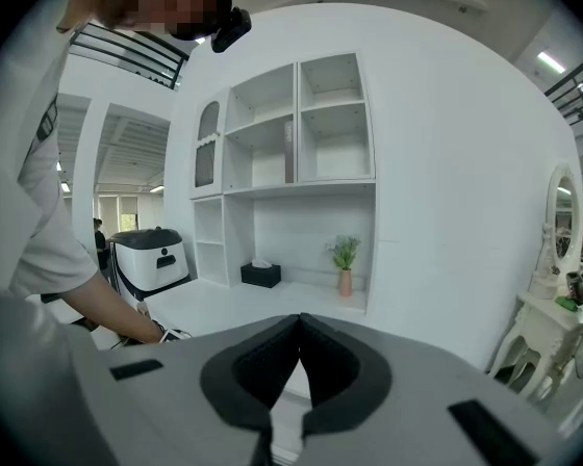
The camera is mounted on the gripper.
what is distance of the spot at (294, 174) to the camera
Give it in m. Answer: 0.595
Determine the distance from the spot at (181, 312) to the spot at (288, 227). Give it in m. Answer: 0.674
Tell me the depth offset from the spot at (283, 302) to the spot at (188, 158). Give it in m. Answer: 0.583
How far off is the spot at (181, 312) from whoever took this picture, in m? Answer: 0.555
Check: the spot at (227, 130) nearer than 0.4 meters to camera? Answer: no
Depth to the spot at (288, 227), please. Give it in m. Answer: 0.886
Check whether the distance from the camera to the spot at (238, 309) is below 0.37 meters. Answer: no
